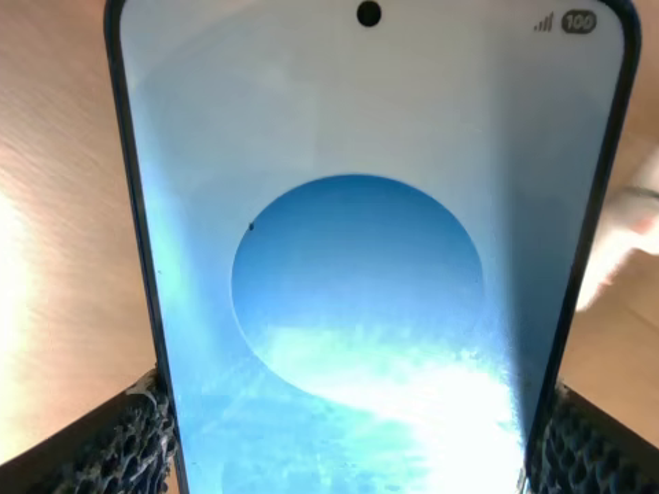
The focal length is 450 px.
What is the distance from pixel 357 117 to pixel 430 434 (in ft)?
0.209

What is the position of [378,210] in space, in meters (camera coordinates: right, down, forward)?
(0.008, -0.006, 0.073)

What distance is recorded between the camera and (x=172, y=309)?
0.277ft

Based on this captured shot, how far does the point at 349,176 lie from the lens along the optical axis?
0.072 meters

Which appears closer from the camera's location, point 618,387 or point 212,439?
point 212,439

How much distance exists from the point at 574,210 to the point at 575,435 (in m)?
0.042

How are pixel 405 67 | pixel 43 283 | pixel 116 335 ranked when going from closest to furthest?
1. pixel 405 67
2. pixel 43 283
3. pixel 116 335

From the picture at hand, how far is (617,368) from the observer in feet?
1.924

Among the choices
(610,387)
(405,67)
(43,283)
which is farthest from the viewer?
(610,387)

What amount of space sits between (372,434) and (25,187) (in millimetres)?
147

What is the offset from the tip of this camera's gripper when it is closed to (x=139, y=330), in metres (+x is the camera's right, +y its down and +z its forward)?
(-0.100, 0.007, 0.132)

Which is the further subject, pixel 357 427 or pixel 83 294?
pixel 83 294

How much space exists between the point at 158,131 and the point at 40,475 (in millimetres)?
51

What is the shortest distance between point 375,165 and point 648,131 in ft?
1.694

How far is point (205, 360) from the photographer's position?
0.088m

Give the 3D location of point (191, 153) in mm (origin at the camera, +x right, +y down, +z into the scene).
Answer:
(-22, -15, 73)

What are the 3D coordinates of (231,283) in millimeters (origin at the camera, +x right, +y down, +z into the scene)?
(-17, 6, 81)

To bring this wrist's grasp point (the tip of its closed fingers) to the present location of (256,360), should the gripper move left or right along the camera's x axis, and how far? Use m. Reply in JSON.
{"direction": "left", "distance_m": 0.019}

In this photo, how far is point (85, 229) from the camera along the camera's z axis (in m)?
0.182

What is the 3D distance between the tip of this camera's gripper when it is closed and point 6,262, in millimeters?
150

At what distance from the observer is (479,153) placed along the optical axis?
6.8 cm

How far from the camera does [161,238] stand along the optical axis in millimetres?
79

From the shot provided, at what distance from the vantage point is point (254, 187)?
0.243 ft

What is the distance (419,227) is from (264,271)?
2.8 centimetres

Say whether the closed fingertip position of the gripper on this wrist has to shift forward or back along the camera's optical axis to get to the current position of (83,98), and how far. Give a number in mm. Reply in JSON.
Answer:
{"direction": "forward", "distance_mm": 58}

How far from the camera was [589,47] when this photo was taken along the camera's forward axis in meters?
0.061

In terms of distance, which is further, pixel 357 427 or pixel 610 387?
pixel 610 387
